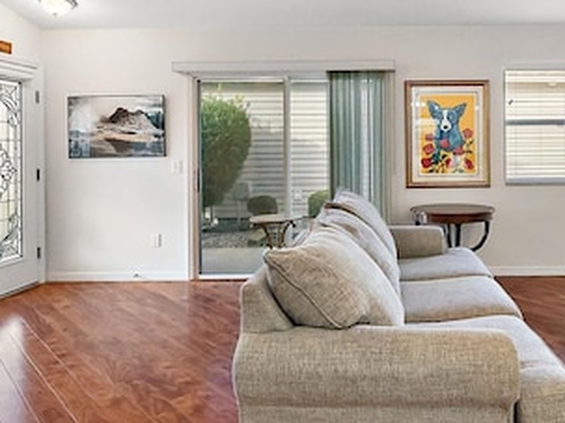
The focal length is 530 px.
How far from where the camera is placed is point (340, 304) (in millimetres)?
1742

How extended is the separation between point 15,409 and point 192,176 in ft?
8.48

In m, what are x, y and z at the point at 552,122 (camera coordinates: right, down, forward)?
(2.54, -0.83, 4.52)

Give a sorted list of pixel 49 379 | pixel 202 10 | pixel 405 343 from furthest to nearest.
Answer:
pixel 202 10
pixel 49 379
pixel 405 343

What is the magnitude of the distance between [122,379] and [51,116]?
312 centimetres

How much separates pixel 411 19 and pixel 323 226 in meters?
2.72

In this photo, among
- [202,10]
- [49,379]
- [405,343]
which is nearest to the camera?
[405,343]

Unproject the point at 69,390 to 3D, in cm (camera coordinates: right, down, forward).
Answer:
(-102, 88, 309)

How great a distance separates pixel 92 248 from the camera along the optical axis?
18.0ft

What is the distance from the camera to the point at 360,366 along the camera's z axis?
1651 millimetres

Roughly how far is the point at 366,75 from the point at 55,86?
288cm

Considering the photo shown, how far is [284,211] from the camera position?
16.8 feet

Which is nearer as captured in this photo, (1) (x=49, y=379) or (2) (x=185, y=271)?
(1) (x=49, y=379)

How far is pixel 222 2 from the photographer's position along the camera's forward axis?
177 inches

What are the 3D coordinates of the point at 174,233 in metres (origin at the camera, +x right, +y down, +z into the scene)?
(-0.94, 0.18, 5.29)

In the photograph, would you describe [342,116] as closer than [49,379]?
No

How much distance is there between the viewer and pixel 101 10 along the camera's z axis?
477cm

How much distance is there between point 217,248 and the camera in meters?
5.30

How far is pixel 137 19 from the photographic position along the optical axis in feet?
16.2

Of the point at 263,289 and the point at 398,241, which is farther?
the point at 398,241

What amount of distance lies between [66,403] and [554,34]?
4547mm

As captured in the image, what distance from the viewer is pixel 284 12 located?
15.0ft

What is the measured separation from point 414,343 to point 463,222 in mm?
2769
